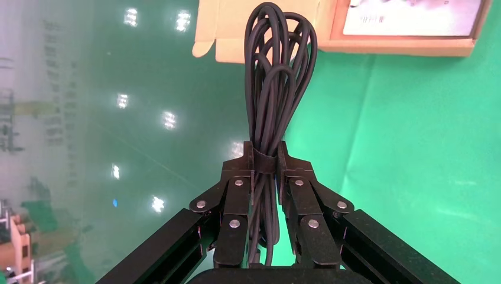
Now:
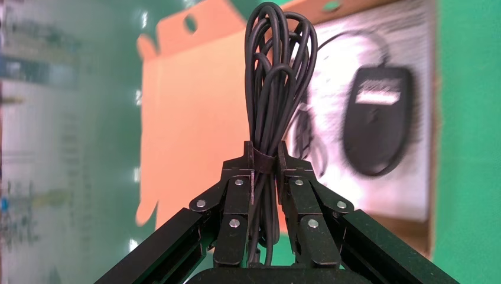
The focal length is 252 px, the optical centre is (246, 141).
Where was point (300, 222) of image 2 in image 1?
on the gripper
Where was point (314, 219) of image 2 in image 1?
on the gripper
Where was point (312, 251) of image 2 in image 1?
on the gripper
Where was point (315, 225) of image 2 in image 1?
on the gripper
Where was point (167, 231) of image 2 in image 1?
on the gripper
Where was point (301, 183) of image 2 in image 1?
on the gripper
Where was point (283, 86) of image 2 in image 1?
on the gripper
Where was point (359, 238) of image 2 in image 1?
on the gripper
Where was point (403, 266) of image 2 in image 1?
on the gripper
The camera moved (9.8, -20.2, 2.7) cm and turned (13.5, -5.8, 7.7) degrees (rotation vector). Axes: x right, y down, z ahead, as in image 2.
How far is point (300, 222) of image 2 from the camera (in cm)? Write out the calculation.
Match in image 1: it moves with the camera, so can't triangulate
Depth by eye ≈ 9.2 cm
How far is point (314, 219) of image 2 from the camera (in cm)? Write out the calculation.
Match in image 1: it moves with the camera, so can't triangulate
Depth by eye ≈ 9.4 cm
